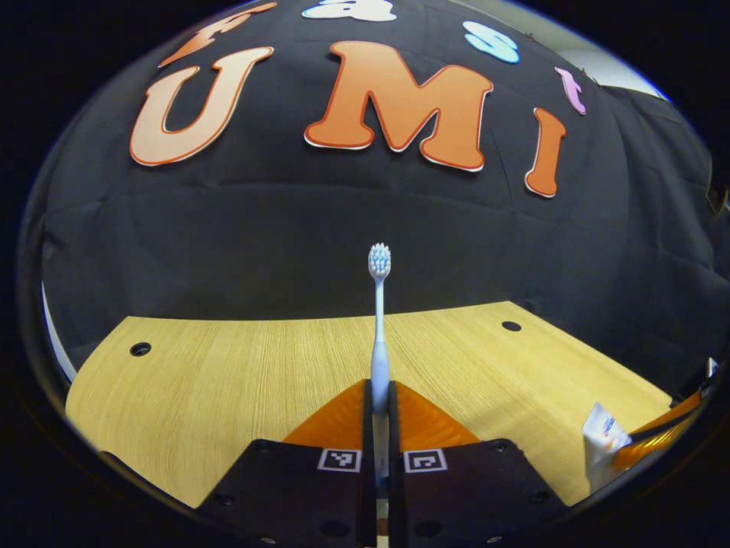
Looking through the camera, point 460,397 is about 30.5 centimeters away.
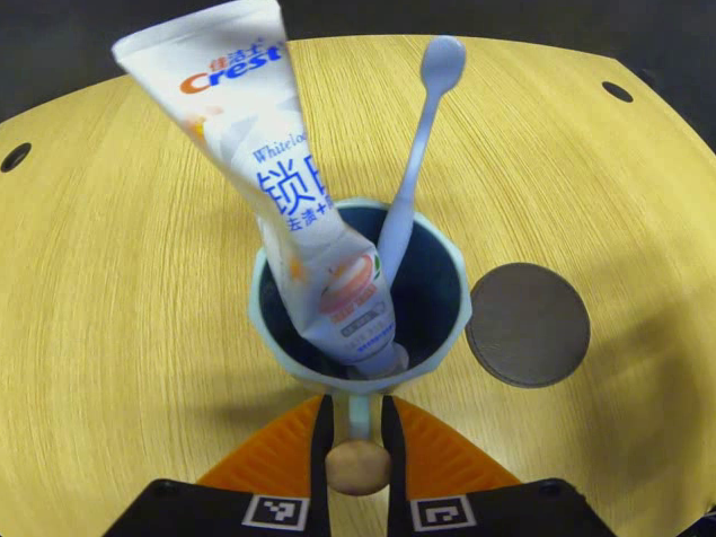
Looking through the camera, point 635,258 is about 26.0 centimeters away.
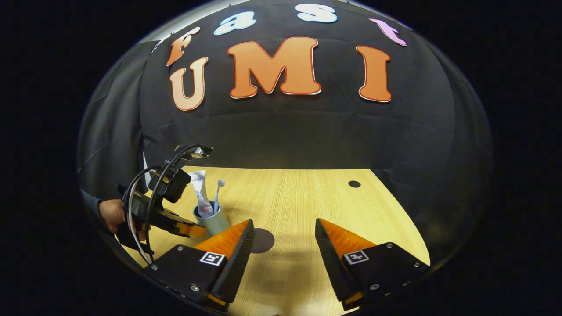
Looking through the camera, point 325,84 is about 44.5 centimeters away.
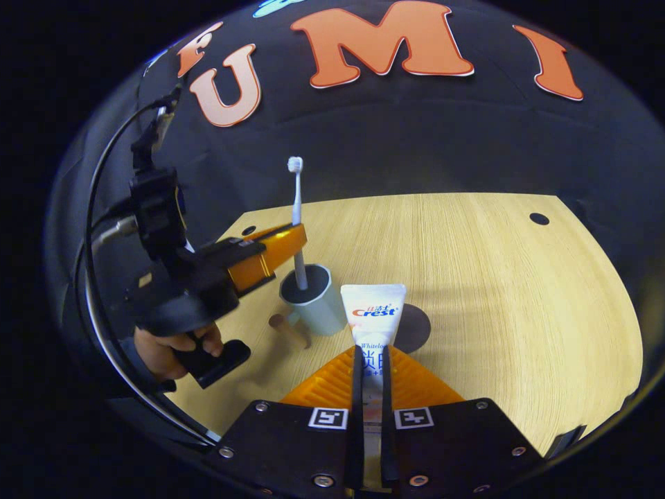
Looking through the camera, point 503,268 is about 30.2 centimeters away.
